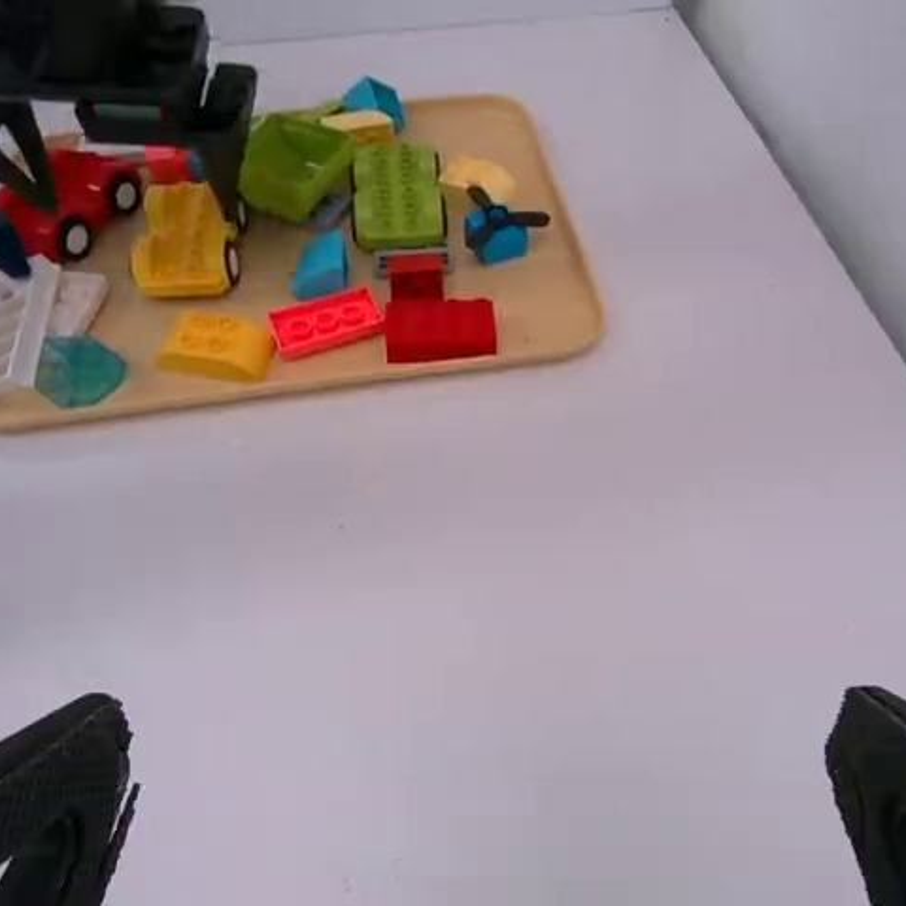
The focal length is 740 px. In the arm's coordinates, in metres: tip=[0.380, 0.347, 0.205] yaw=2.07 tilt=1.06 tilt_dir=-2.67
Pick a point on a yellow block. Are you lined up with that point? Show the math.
Yellow block: at (223, 348)
Where the gripper would land, going straight down: (467, 894)
Error right in the image ≈ -0.138 m
Error up in the image ≈ 0.264 m
Image right, in the arm's axes = (cos(yaw), sin(yaw)) = (cos(2.07), sin(2.07)) = (-0.479, 0.878)
Image up, in the arm's axes = (-sin(yaw), cos(yaw)) = (-0.878, -0.479)
Move = error right × image right + error up × image up = -0.138 × (-0.479, 0.878) + 0.264 × (-0.878, -0.479) = (-0.166, -0.248) m
Target = tip + move = (0.380, 0.347) + (-0.166, -0.248) = (0.214, 0.099) m
Length of the move = √((-0.166)² + (-0.248)²) = 0.298 m
Lined up (within 0.02 m)? 0.298 ≥ 0.02, so no
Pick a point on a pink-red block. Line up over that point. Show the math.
Pink-red block: at (329, 321)
Where the gripper would land, going straight down: (467, 894)
Error right in the image ≈ -0.084 m
Error up in the image ≈ 0.297 m
Image right, in the arm's axes = (cos(yaw), sin(yaw)) = (cos(2.07), sin(2.07)) = (-0.479, 0.878)
Image up, in the arm's axes = (-sin(yaw), cos(yaw)) = (-0.878, -0.479)
Move = error right × image right + error up × image up = -0.084 × (-0.479, 0.878) + 0.297 × (-0.878, -0.479) = (-0.221, -0.216) m
Target = tip + move = (0.380, 0.347) + (-0.221, -0.216) = (0.159, 0.131) m
Length of the move = √((-0.221)² + (-0.216)²) = 0.309 m
Lined up to begin with (within 0.02 m)? 0.309 ≥ 0.02, so no
